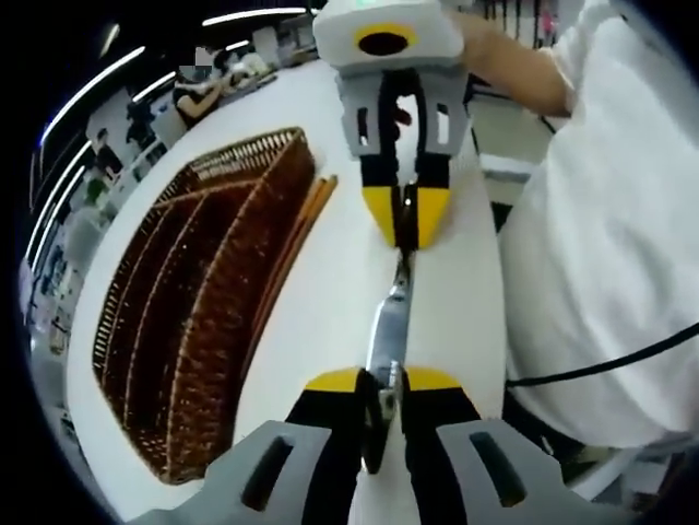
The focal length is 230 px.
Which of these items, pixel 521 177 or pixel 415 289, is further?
pixel 521 177

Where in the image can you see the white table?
(328,317)

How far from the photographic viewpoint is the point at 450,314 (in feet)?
0.459

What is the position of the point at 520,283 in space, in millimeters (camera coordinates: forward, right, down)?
(155, 120, 12)

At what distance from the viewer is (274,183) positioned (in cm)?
17.6

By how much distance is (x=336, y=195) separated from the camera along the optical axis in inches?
8.33

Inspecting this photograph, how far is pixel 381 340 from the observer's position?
0.135 m

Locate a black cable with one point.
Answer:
(612, 364)

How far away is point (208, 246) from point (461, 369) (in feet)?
0.804

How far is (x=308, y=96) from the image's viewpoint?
439 mm

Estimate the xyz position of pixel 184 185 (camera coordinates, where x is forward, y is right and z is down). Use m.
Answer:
(0.268, -0.303, -0.137)

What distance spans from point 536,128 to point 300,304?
246.9 centimetres

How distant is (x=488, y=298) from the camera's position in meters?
0.141

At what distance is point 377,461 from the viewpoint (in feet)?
0.322

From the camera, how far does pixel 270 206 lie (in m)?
0.174

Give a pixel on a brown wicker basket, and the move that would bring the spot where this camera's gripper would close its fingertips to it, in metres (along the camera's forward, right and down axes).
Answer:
(197, 328), offset (-0.016, -0.102, -0.014)

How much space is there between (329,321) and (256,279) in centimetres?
6.8

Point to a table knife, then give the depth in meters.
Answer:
[388, 317], 0.142 meters

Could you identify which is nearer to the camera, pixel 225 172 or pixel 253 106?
pixel 225 172

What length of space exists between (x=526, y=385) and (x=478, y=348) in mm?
80

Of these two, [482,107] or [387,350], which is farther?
[482,107]
